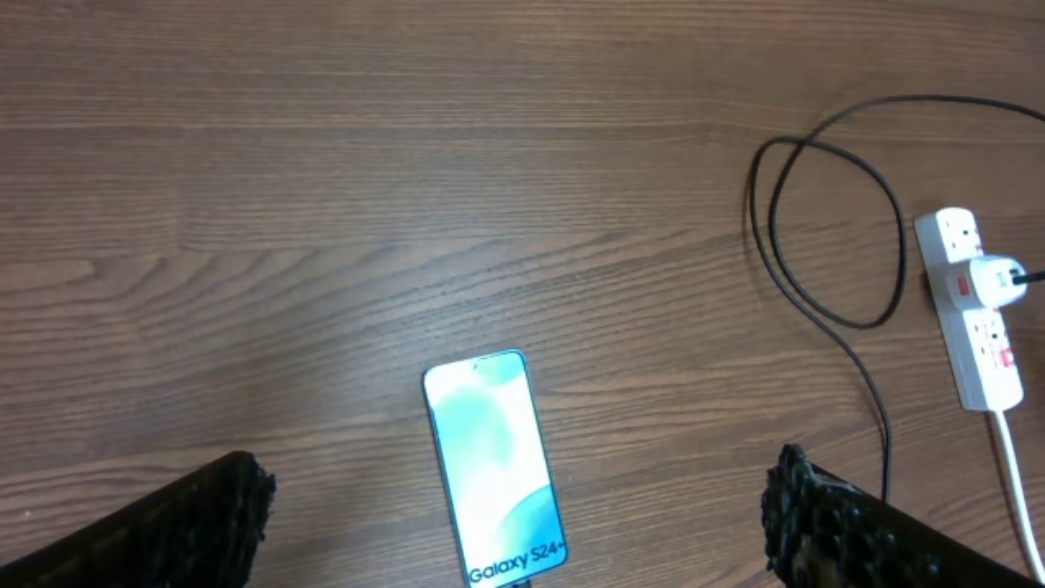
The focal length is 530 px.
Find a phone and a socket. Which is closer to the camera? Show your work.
Phone: at (477, 389), depth: about 38.0 cm
Socket: at (985, 369), depth: about 52.0 cm
Compare the depths: 38.0 < 52.0
Closer: phone
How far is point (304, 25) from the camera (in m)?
0.397
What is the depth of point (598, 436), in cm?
41.1
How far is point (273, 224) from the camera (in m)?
0.366
